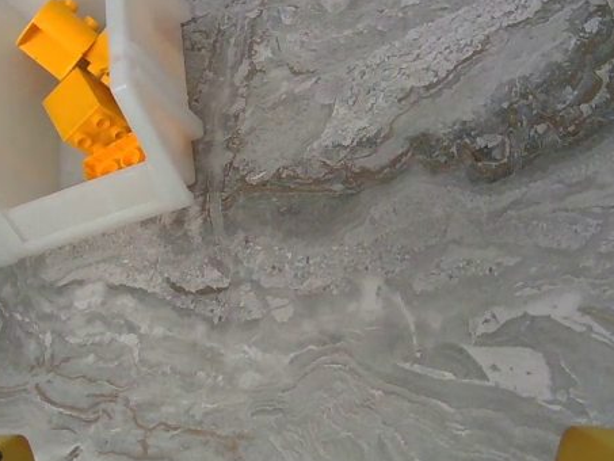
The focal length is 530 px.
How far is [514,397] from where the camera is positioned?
0.22m

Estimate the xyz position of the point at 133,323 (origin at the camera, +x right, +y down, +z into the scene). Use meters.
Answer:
(-0.098, 0.052, 0.293)

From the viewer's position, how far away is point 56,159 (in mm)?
347

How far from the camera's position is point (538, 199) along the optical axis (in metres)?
0.24

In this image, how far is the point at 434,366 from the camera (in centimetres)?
23.2

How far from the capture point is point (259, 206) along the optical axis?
0.944ft

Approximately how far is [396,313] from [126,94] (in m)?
0.16

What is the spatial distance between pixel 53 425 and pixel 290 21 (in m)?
0.27

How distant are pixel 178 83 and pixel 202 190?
0.07 m

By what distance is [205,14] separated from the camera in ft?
1.14

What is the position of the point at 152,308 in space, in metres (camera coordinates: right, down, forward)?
(-0.087, 0.044, 0.292)

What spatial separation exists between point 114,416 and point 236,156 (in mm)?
159

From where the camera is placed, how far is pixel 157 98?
0.27 metres

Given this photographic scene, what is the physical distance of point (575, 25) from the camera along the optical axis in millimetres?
259

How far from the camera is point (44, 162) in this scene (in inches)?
13.22

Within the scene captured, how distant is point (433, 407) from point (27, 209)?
9.10 inches

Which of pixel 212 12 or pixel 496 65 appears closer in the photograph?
pixel 496 65

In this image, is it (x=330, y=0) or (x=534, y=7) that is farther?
(x=330, y=0)

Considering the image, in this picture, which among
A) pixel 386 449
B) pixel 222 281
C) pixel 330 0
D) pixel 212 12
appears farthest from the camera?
pixel 212 12

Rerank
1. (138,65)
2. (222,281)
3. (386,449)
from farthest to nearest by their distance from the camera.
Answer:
1. (222,281)
2. (138,65)
3. (386,449)

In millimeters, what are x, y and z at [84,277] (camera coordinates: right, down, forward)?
(-135, 28, 315)

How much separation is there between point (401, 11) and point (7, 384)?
0.32m

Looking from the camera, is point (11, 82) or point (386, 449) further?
point (11, 82)
